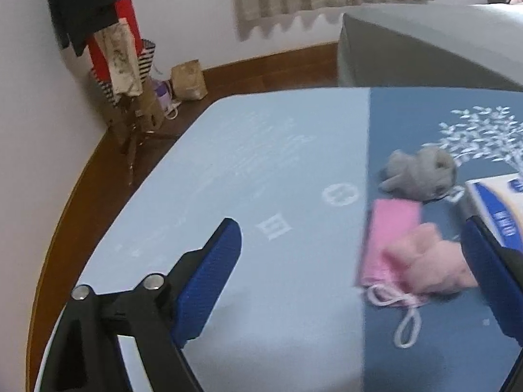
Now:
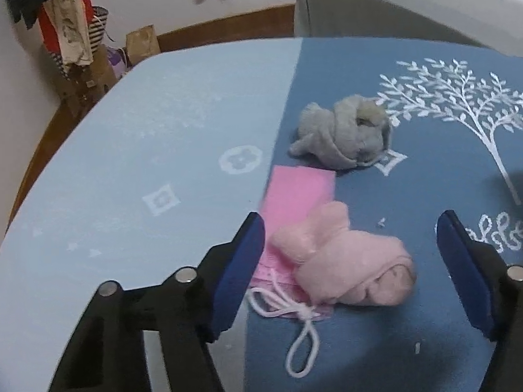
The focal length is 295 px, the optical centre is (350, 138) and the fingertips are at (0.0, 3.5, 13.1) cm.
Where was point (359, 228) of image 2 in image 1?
[446, 239]
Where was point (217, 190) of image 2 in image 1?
[325, 218]
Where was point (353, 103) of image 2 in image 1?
[432, 151]
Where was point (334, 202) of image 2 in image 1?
[426, 223]
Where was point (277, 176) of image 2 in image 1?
[378, 206]
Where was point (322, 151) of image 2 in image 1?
[410, 188]
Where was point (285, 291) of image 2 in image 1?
[396, 286]
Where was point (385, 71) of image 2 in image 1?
[443, 119]
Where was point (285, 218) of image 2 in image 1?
[391, 235]
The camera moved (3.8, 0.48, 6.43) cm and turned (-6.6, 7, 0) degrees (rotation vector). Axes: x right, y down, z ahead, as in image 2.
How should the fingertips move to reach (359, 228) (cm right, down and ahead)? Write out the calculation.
Match in image 1: (446, 239)
Lens distortion: too large to triangulate
Depth by eye ≈ 16.5 cm
Right of the camera ≈ 0.5 cm
Down from the camera ≈ 5.3 cm
From the fingertips = (right, down, depth) - fingertips = (0.5, 5.3, 16.5) - (0.0, 3.5, 13.1) = (0.5, 1.8, 3.4) cm
Is that point where the fingertips would close? no
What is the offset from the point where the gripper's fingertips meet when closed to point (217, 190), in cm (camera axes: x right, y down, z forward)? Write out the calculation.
Match in image 1: (325, 218)
Lens distortion: too large to triangulate
Depth by eye ≈ 18.4 cm
Right of the camera ≈ -9.0 cm
Down from the camera ≈ 3.6 cm
From the fingertips = (right, down, depth) - fingertips = (-9.0, 3.6, 18.4) - (0.0, 3.5, 13.1) = (-9.0, 0.1, 5.3) cm
Is that point where the fingertips would close? no
